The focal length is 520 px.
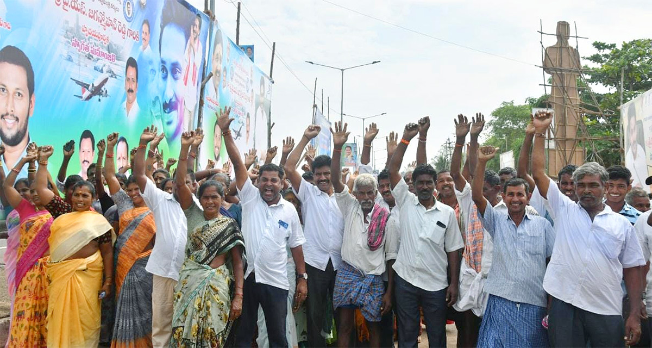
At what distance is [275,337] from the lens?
4258 mm

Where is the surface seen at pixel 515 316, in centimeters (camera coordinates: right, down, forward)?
(142, 107, 388)

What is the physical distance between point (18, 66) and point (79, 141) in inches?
59.9

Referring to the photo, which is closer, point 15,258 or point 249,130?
point 15,258

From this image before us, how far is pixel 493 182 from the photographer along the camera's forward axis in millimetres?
4820

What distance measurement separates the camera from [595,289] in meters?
3.45

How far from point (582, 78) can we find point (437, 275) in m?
21.9

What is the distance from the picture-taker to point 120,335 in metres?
4.45

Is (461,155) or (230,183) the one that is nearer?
(461,155)

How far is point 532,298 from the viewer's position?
12.7ft

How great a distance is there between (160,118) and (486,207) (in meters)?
7.39

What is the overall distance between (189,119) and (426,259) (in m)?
7.83

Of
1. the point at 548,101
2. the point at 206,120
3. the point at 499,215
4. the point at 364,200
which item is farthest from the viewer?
the point at 548,101

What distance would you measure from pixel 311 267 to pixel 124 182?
2333mm

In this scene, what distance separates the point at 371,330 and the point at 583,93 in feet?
86.6

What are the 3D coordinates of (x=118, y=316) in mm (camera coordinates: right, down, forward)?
(-1812, 1239, 4512)

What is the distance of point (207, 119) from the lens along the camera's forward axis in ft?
40.9

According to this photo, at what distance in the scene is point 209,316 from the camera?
12.8 feet

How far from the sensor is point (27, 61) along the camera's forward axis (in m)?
6.47

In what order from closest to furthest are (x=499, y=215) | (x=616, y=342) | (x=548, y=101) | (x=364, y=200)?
(x=616, y=342), (x=499, y=215), (x=364, y=200), (x=548, y=101)

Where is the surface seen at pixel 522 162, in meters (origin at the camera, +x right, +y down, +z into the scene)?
(1.58, -0.09, 4.16)

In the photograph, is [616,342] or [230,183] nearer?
[616,342]

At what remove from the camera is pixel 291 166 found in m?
4.97
